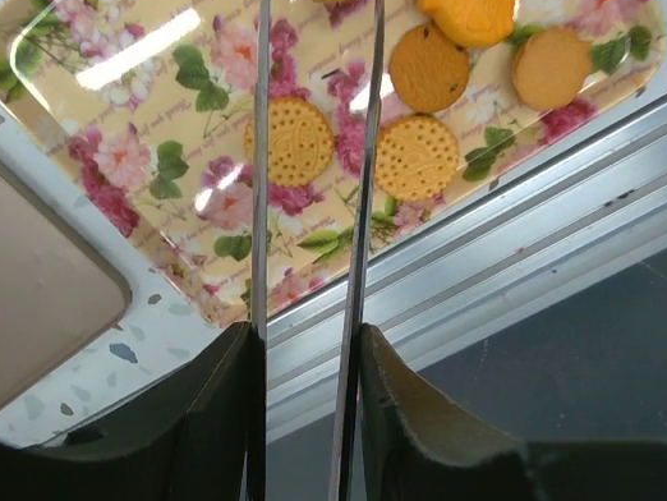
- the spot at pixel (649,335) depth (from camera): 34 centimeters
- the spot at pixel (642,119) depth: 28 centimeters
- the spot at pixel (123,21) range from camera: 25 centimeters
- farther from camera (the spot at pixel (12,91) vs the spot at pixel (197,424)): the spot at pixel (12,91)
- camera range to the spot at pixel (460,284): 32 centimeters
- camera depth of the spot at pixel (265,31): 25 centimeters
- estimated 3D distance, the spot at pixel (649,335) to the spot at pixel (123,21): 37 centimeters
